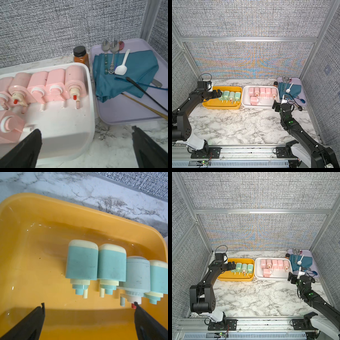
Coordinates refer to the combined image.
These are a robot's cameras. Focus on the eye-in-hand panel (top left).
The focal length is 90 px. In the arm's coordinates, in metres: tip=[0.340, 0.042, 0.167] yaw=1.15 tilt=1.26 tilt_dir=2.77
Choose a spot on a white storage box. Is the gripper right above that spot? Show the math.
White storage box: at (57, 148)
Spot straight below the gripper: (97, 161)
Error right in the image ≈ -0.097 m
Error up in the image ≈ 0.022 m
Image right, in the arm's axes = (cos(yaw), sin(yaw)) = (cos(1.15), sin(1.15)) = (0.408, 0.913)
Image up, in the arm's axes = (-sin(yaw), cos(yaw)) = (-0.913, 0.408)
Move = error right × image right + error up × image up = -0.097 × (0.408, 0.913) + 0.022 × (-0.913, 0.408) = (-0.060, -0.080) m
Goal = tip + move = (0.340, 0.042) + (-0.060, -0.080) = (0.280, -0.038) m
Length of the move = √((-0.060)² + (-0.080)²) = 0.100 m
Lined up (within 0.02 m)? 0.100 ≥ 0.02, so no
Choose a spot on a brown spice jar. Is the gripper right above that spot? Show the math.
Brown spice jar: at (81, 56)
Spot straight below the gripper: (97, 161)
Error right in the image ≈ -0.029 m
Error up in the image ≈ 0.240 m
Image right, in the arm's axes = (cos(yaw), sin(yaw)) = (cos(1.15), sin(1.15)) = (0.408, 0.913)
Image up, in the arm's axes = (-sin(yaw), cos(yaw)) = (-0.913, 0.408)
Move = error right × image right + error up × image up = -0.029 × (0.408, 0.913) + 0.240 × (-0.913, 0.408) = (-0.231, 0.071) m
Goal = tip + move = (0.340, 0.042) + (-0.231, 0.071) = (0.109, 0.113) m
Length of the move = √((-0.231)² + 0.071²) = 0.242 m
Lined up (within 0.02 m)? 0.242 ≥ 0.02, so no
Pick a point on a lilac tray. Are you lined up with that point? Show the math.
Lilac tray: at (144, 116)
Spot straight below the gripper: (97, 161)
Error right in the image ≈ 0.130 m
Error up in the image ≈ 0.084 m
Image right, in the arm's axes = (cos(yaw), sin(yaw)) = (cos(1.15), sin(1.15)) = (0.408, 0.913)
Image up, in the arm's axes = (-sin(yaw), cos(yaw)) = (-0.913, 0.408)
Move = error right × image right + error up × image up = 0.130 × (0.408, 0.913) + 0.084 × (-0.913, 0.408) = (-0.024, 0.153) m
Goal = tip + move = (0.340, 0.042) + (-0.024, 0.153) = (0.316, 0.195) m
Length of the move = √((-0.024)² + 0.153²) = 0.155 m
Lined up (within 0.02 m)? 0.155 ≥ 0.02, so no
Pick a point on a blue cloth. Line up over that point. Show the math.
Blue cloth: at (137, 70)
Spot straight below the gripper: (97, 161)
Error right in the image ≈ 0.163 m
Error up in the image ≈ 0.240 m
Image right, in the arm's axes = (cos(yaw), sin(yaw)) = (cos(1.15), sin(1.15)) = (0.408, 0.913)
Image up, in the arm's axes = (-sin(yaw), cos(yaw)) = (-0.913, 0.408)
Move = error right × image right + error up × image up = 0.163 × (0.408, 0.913) + 0.240 × (-0.913, 0.408) = (-0.153, 0.247) m
Goal = tip + move = (0.340, 0.042) + (-0.153, 0.247) = (0.187, 0.289) m
Length of the move = √((-0.153)² + 0.247²) = 0.291 m
Lined up to begin with (within 0.02 m)? 0.291 ≥ 0.02, so no
